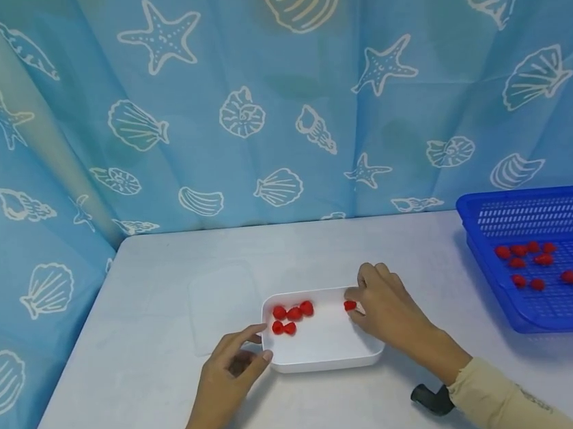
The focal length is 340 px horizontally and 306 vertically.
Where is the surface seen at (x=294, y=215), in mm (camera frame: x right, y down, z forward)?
(16, 1, 716)

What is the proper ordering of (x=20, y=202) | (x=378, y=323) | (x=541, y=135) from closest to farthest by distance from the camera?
(x=378, y=323) < (x=20, y=202) < (x=541, y=135)

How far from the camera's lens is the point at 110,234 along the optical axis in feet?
2.38

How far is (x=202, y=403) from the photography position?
0.41 m

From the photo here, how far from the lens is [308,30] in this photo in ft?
1.44

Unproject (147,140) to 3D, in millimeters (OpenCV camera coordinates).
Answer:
(-228, -135, 550)

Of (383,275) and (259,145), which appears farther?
(259,145)

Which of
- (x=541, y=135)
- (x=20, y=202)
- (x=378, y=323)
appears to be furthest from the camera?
(x=541, y=135)

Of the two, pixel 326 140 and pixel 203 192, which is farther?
pixel 203 192

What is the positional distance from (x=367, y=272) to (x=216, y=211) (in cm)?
33.9

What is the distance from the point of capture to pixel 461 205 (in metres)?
0.57

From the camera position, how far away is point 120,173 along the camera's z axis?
0.62 m

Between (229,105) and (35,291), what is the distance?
0.44 m

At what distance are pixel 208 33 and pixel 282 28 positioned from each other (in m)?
0.10

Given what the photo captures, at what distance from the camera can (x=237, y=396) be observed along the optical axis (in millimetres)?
417

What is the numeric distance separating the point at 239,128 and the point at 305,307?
1.109ft

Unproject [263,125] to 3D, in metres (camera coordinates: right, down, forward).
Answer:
(-0.037, -0.162, 0.556)

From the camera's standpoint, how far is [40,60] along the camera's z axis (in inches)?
18.26

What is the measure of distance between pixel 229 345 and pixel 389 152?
43.9 cm

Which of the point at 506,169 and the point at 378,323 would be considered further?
the point at 506,169

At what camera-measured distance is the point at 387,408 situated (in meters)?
0.44

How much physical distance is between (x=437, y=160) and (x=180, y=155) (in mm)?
448

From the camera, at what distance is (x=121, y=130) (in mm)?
540
